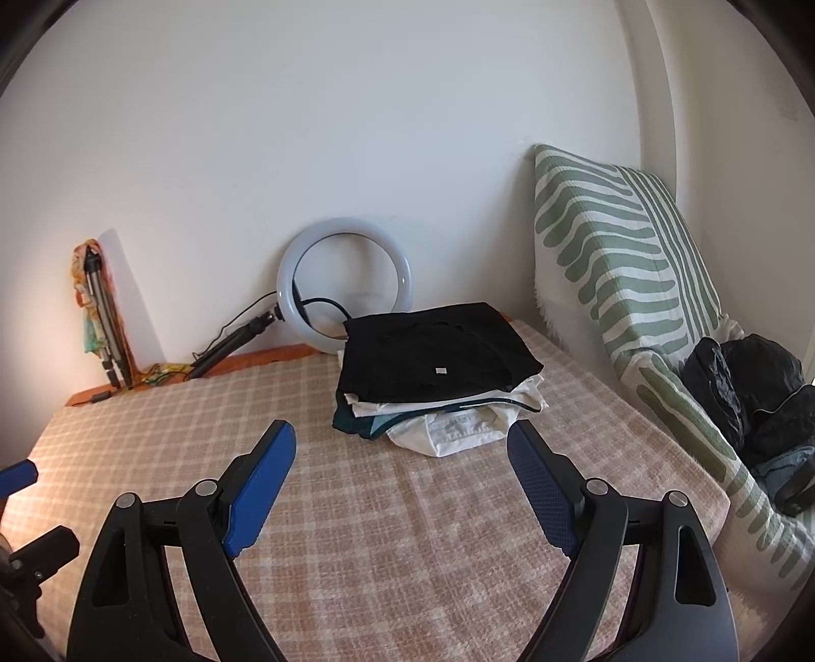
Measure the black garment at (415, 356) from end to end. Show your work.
Actual span: about 24.0 cm
Edge pixels: (343, 365), (523, 343)
Apparent span = sqrt((523 - 343)^2 + (365 - 343)^2) = 181 px
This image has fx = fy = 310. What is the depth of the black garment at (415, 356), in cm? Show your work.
Depth = focal length * actual span / apparent span = 310 * 24.0 / 181 = 41.1 cm
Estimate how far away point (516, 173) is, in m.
0.583
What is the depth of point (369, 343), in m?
0.408
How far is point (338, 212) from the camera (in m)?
0.530
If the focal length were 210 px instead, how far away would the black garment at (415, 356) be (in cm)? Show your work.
Depth = focal length * actual span / apparent span = 210 * 24.0 / 181 = 27.8 cm
